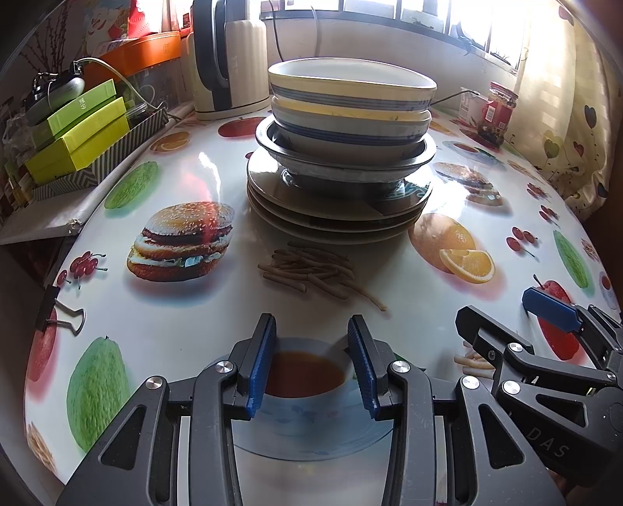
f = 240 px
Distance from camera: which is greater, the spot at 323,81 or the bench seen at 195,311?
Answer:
The bench seen at 195,311 is more distant.
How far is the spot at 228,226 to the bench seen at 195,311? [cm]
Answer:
The distance is about 7.2 cm.
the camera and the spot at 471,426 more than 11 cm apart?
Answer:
no
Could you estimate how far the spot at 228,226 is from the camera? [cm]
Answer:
Roughly 17.6 cm.
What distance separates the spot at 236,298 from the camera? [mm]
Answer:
140 mm, roughly.
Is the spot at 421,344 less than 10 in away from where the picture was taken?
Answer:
yes
